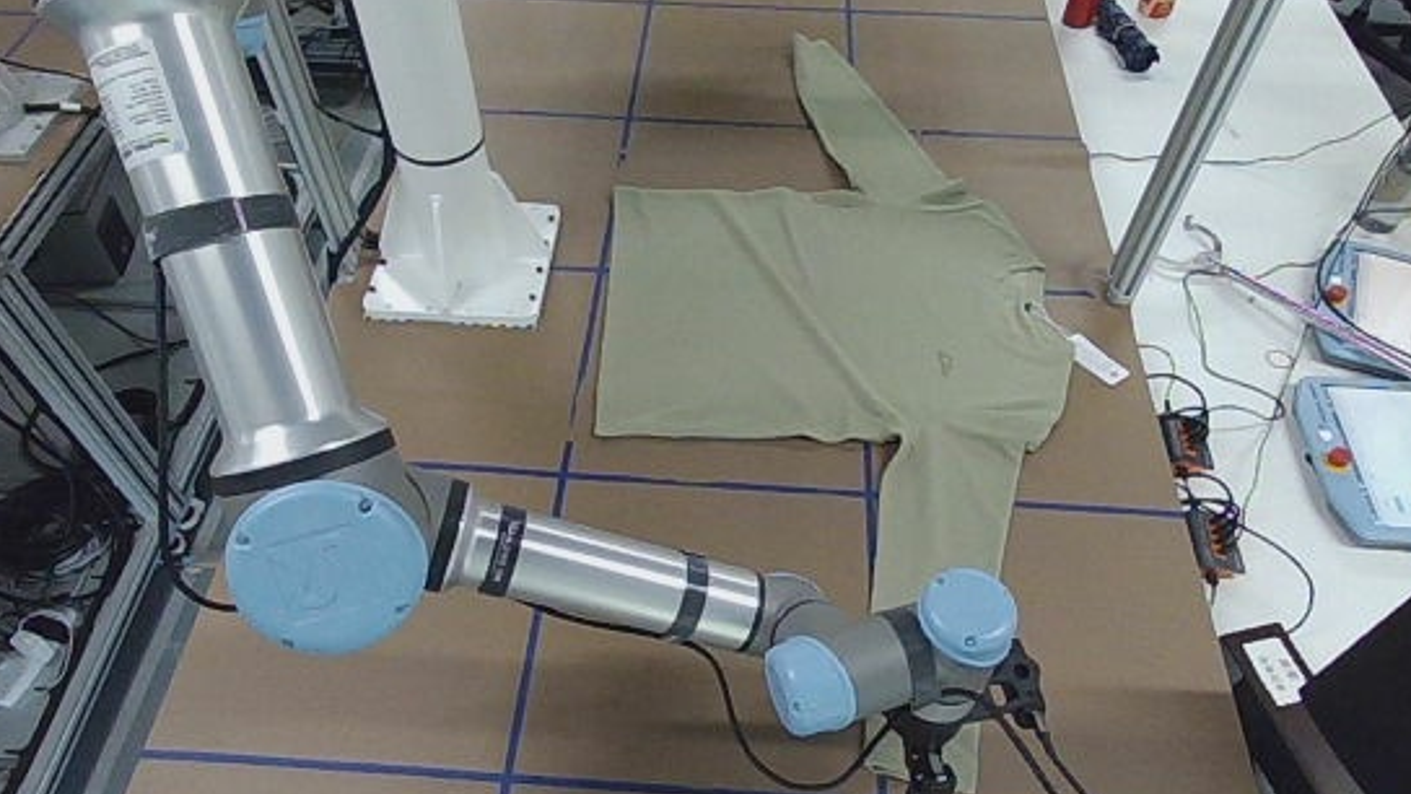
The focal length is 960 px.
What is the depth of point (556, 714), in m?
1.063
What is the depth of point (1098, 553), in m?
1.187
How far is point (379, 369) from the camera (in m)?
1.357
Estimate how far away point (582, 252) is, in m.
1.506
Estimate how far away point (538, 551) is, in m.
0.781
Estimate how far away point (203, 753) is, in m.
1.034
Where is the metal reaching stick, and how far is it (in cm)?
(1254, 291), 160.5 cm
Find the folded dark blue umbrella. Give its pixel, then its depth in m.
(1114, 22), 2.040 m
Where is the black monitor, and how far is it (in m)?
(1401, 753), 0.903 m
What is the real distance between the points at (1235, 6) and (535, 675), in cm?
110.5
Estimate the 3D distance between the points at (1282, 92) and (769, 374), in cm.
142.0
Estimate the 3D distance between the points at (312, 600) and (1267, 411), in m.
1.416
